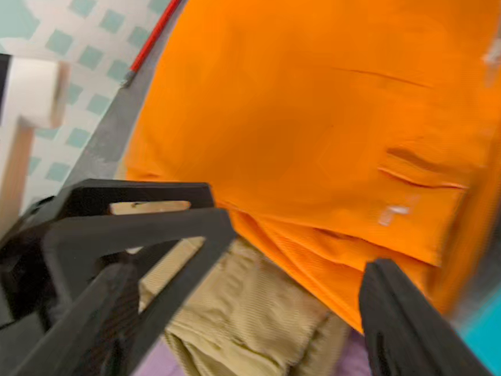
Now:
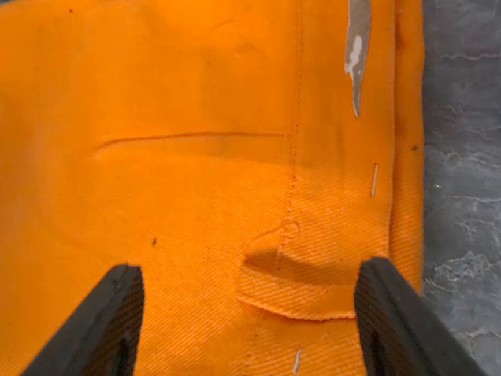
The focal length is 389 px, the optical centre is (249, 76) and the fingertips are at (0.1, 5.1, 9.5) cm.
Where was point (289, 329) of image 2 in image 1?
[409, 186]
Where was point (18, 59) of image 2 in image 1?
[245, 4]
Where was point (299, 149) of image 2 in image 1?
[438, 98]
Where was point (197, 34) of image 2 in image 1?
[381, 14]
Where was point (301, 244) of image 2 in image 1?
[426, 150]
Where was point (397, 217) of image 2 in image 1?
[497, 154]
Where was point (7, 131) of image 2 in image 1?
[234, 48]
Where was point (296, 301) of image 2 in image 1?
[417, 175]
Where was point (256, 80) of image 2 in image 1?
[418, 50]
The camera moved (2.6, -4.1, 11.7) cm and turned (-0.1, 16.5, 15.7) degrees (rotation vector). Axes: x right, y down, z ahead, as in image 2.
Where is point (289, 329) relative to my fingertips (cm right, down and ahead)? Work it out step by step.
Same point in image 1: (409, 186)
Lens distortion: small
Without the rotation = (409, 186) rotated by (0.1, -16.5, -15.7) degrees = (311, 148)
Disparity in y = 148 - 329 = -181 px
Pixels from centre = 148 - 76 = 72 px
Depth = (focal length * move down - pixels from centre * move ahead) / disparity = (389 * (-4.1) - 72 * 11.7) / (-181) = (-1594.9 - 842.4) / (-181) = -2437.3 / (-181) = 13.5 cm
Right of the camera: about 1.4 cm
Down from the camera: about 8.2 cm
From the fingertips = (right, down, depth) - fingertips = (1.4, 8.2, 13.5) - (0.1, 5.1, 9.5) = (1.3, 3.1, 4.0) cm
Would the fingertips close on that exact spot? no
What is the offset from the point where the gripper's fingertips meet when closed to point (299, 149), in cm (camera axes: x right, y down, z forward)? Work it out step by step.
Same point in image 1: (438, 98)
Lens distortion: small
Without the rotation = (438, 98) rotated by (0.1, -16.5, -15.7) degrees = (314, 63)
Disparity in y = 63 - 149 = -86 px
Pixels from centre = 63 - 76 = -13 px
Depth = (focal length * move down - pixels from centre * move ahead) / disparity = (389 * (-4.1) - (-13) * 11.7) / (-86) = (-1594.9 - (-152.1)) / (-86) = -1442.8 / (-86) = 16.8 cm
Right of the camera: about 2.2 cm
Down from the camera: about 2.9 cm
From the fingertips = (right, down, depth) - fingertips = (2.2, 2.9, 16.8) - (0.1, 5.1, 9.5) = (2.1, -2.2, 7.3) cm
Would the fingertips close on that exact spot? no
